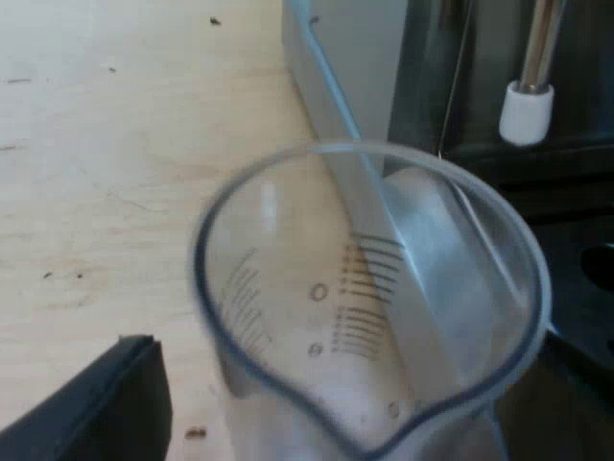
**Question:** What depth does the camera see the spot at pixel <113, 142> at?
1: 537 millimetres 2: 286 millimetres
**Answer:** 2: 286 millimetres

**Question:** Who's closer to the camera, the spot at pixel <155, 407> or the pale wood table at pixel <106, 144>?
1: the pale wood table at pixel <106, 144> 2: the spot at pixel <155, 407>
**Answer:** 2: the spot at pixel <155, 407>

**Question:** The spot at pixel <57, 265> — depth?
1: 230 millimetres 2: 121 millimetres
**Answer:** 1: 230 millimetres

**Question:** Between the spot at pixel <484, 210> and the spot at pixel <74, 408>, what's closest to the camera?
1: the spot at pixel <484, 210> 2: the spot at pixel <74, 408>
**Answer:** 2: the spot at pixel <74, 408>

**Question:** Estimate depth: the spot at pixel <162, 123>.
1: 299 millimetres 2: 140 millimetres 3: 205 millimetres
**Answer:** 1: 299 millimetres

